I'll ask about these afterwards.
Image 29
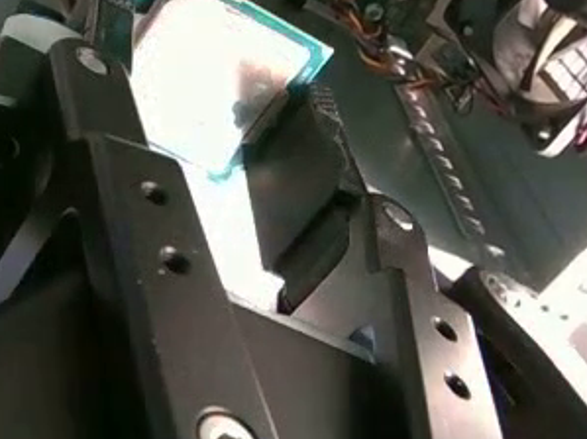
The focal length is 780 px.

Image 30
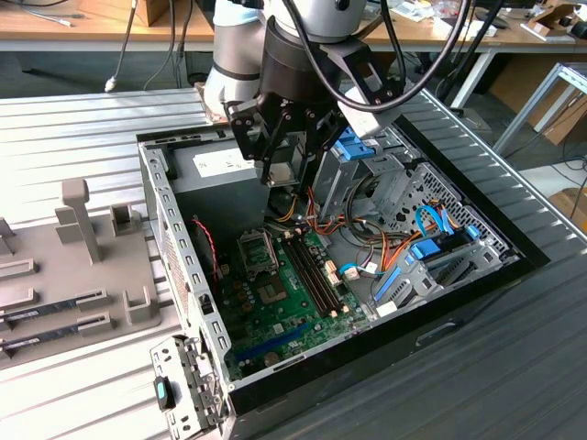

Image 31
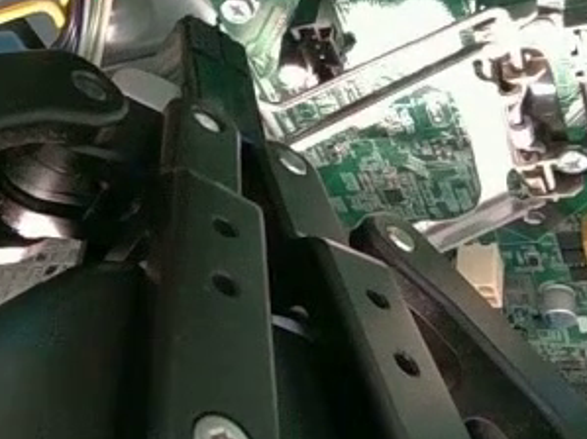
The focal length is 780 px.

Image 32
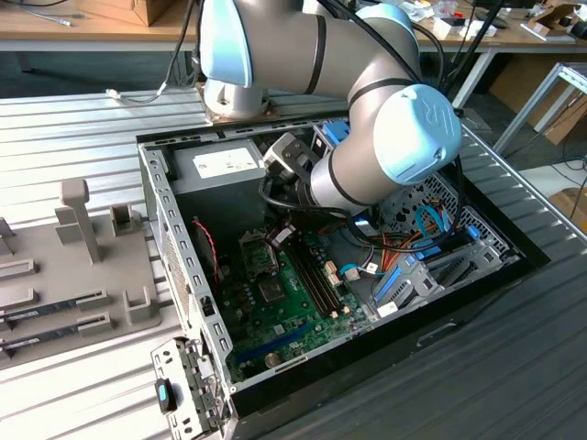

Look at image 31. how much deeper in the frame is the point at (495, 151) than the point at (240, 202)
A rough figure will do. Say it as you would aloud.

Seven centimetres

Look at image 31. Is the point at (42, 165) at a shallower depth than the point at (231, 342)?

No

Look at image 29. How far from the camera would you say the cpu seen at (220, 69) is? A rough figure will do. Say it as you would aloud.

Fourteen centimetres

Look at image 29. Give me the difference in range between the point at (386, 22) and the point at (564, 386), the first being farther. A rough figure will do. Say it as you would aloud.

Twenty-three centimetres

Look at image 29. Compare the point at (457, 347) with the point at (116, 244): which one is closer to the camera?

The point at (116, 244)

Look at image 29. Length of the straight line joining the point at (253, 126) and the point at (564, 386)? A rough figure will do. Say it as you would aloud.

Seven centimetres

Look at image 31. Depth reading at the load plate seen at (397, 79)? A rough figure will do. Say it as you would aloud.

Seventeen centimetres

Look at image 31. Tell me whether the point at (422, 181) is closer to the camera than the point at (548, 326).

Yes

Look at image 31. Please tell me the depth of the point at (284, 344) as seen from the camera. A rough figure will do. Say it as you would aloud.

Ten centimetres

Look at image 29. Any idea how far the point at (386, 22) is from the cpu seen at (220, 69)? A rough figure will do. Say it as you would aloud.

Twenty-one centimetres

